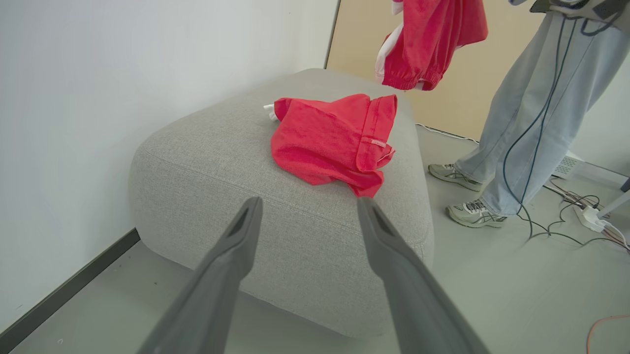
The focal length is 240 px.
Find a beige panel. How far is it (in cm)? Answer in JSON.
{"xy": [458, 99], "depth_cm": 156.8}
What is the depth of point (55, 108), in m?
0.341
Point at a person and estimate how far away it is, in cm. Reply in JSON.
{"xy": [531, 99], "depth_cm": 75.8}
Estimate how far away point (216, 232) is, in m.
0.375
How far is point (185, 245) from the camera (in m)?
0.411
